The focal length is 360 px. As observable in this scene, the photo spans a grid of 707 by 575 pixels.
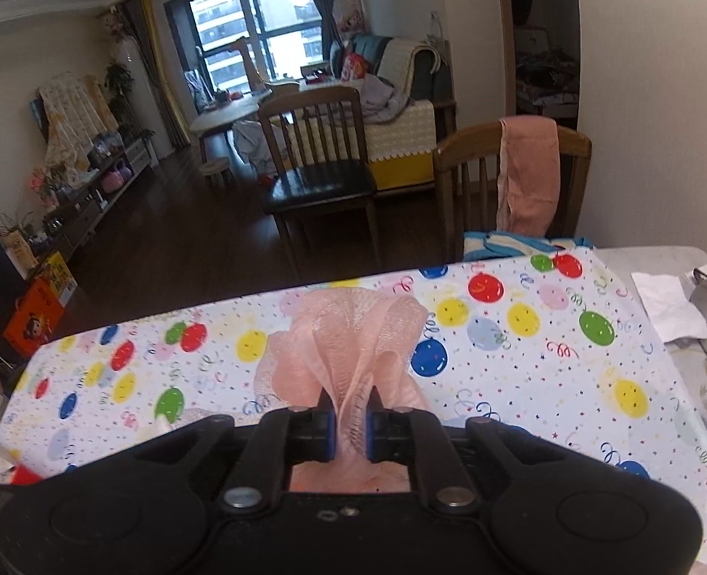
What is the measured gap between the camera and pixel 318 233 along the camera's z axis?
5.990 feet

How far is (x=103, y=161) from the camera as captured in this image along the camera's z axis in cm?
284.4

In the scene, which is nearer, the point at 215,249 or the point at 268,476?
the point at 268,476

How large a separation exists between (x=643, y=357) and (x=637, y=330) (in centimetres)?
3.8

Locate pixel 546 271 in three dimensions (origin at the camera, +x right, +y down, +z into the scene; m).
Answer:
(0.245, -0.024, 0.413)

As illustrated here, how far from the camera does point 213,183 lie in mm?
2852

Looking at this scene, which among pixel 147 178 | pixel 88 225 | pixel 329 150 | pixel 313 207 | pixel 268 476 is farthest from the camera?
pixel 147 178

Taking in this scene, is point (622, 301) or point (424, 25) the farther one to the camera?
point (424, 25)

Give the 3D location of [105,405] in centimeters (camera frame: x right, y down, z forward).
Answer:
(-32.5, 14.9, 37.3)

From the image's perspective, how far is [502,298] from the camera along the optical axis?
39.6 centimetres

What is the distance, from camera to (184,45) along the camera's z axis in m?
3.550

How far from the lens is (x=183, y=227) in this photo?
7.699 feet

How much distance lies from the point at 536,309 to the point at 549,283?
0.163 ft

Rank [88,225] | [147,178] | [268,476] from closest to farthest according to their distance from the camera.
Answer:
[268,476] < [88,225] < [147,178]

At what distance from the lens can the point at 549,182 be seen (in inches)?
30.48

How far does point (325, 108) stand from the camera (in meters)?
1.479

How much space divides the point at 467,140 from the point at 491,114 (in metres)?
1.191

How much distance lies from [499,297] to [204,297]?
1592mm

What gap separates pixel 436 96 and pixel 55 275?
2609 mm

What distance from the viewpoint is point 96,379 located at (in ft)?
1.345

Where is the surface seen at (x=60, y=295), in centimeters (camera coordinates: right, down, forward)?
(-201.0, 1.3, 188.7)

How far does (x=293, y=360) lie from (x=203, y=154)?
3.220 m

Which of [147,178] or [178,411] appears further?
[147,178]
